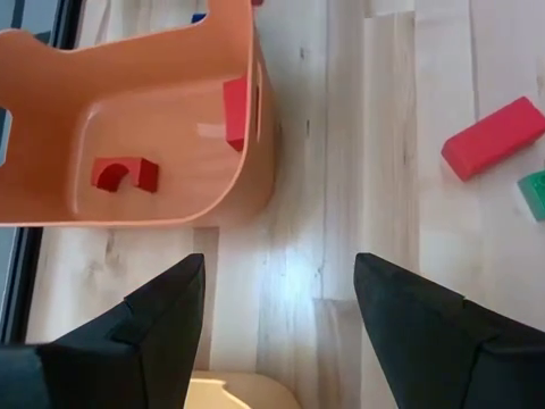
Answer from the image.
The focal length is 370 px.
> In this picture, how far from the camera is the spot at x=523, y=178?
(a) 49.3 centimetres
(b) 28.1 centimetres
(b) 28.1 centimetres
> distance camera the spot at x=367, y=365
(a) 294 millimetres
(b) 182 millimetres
(a) 294 millimetres
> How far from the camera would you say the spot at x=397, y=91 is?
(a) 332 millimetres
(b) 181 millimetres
(a) 332 millimetres
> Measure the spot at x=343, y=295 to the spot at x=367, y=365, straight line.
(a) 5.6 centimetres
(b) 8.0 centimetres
(a) 5.6 centimetres
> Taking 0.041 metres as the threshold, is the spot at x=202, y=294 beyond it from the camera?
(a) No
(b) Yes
(b) Yes
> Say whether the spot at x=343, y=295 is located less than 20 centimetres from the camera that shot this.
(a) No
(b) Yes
(a) No
